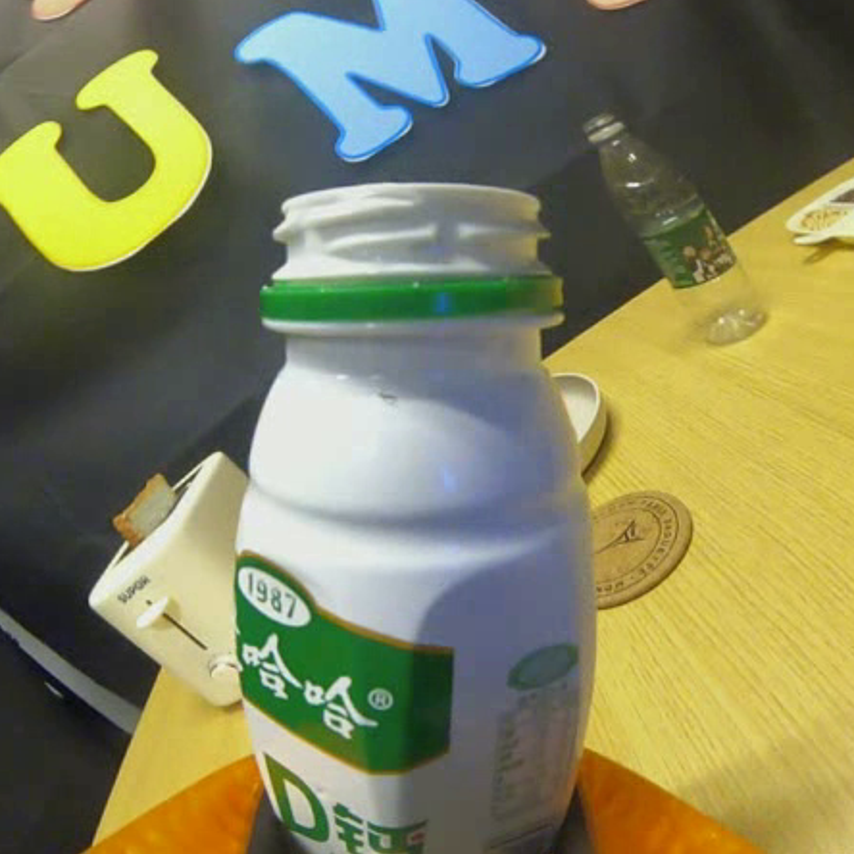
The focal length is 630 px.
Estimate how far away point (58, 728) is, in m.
0.72
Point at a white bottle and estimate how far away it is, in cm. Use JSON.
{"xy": [408, 537], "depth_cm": 7.2}
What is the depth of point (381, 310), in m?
0.07
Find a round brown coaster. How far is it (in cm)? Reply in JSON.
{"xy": [639, 522], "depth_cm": 35.0}
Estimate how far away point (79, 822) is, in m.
0.65
